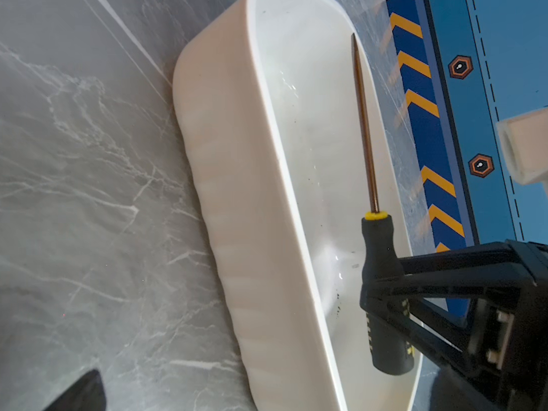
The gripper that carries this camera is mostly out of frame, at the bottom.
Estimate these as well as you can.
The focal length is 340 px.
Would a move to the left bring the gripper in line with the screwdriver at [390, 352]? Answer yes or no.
No
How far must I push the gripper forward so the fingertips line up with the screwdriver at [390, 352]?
8.0 centimetres
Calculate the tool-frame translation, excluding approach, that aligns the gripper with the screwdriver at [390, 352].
7.3 centimetres right, then 8.1 centimetres down
